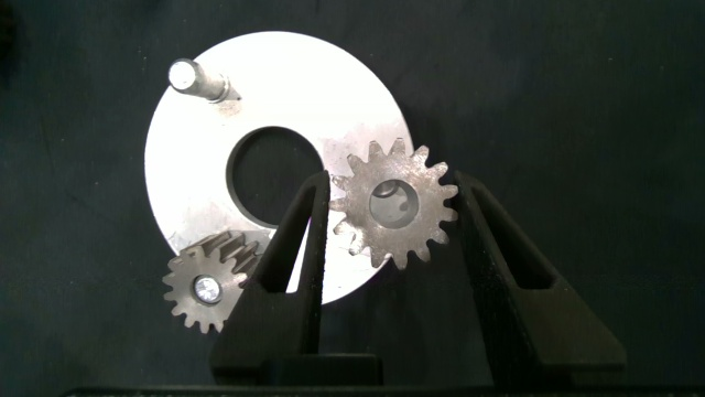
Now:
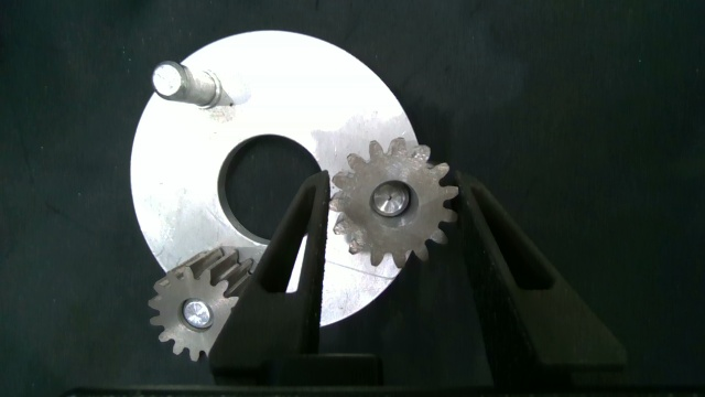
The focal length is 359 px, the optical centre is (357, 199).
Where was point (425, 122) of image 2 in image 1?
[417, 116]
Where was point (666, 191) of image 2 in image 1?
[637, 178]
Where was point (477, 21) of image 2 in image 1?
[463, 23]
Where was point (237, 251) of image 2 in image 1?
[243, 234]
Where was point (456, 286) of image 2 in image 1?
[446, 267]
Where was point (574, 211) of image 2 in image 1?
[553, 197]
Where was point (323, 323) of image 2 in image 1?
[322, 302]
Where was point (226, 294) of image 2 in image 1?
[234, 271]
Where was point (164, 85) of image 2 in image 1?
[179, 80]
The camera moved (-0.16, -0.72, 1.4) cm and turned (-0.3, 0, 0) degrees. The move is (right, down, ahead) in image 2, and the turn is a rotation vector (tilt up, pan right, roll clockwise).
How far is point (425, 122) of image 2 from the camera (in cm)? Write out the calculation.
In image 1: (417, 116)
Lens distortion: small
Without the rotation = (417, 116) rotated by (0.3, 0, 0) degrees = (417, 114)
Parallax in x = 417 - 425 = -8 px, too small to triangulate
Estimated depth ≈ 15.7 cm
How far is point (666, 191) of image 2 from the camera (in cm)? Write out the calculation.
In image 1: (637, 178)
Lens distortion: small
Without the rotation = (637, 178) rotated by (0.3, 0, 0) degrees = (637, 176)
Parallax in x = 637 - 666 = -29 px
Pixels from centre = 637 - 357 = 280 px
Depth = (focal length × move right - pixels from centre × move ahead) / parallax = (359 × (-0.16) - 280 × 1.4) / (-29) = (-57.44 - 392) / (-29) = -449.44 / (-29) = 15.5 cm
